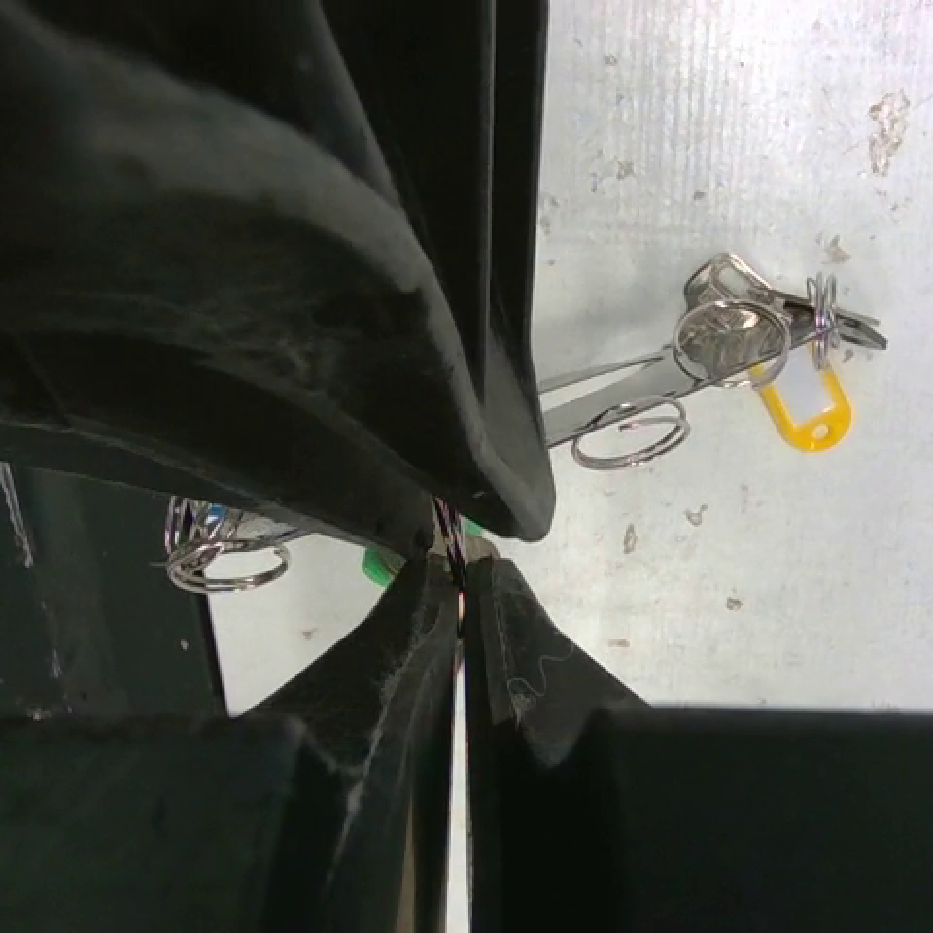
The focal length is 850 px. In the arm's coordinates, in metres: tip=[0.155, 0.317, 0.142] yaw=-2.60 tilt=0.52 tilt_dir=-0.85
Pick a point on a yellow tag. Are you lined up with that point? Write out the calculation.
Yellow tag: at (811, 436)
Spot straight below the gripper: (506, 373)
Offset right in the image ~ 0.100 m
Offset up in the image ~ -0.018 m
Image right, in the arm's axes = (cos(yaw), sin(yaw)) = (cos(-2.60), sin(-2.60)) = (-0.857, -0.516)
Image up, in the arm's axes = (-sin(yaw), cos(yaw)) = (0.516, -0.857)
Move = offset right * image right + offset up * image up = 0.100 * (-0.857, -0.516) + (-0.018) * (0.516, -0.857) = (-0.095, -0.036) m
New position = tip + move = (0.155, 0.317) + (-0.095, -0.036) = (0.060, 0.281) m
Distance to move = sqrt((-0.095)**2 + (-0.036)**2) = 0.102 m
Lined up (within 0.02 m)? 0.102 >= 0.02, so no
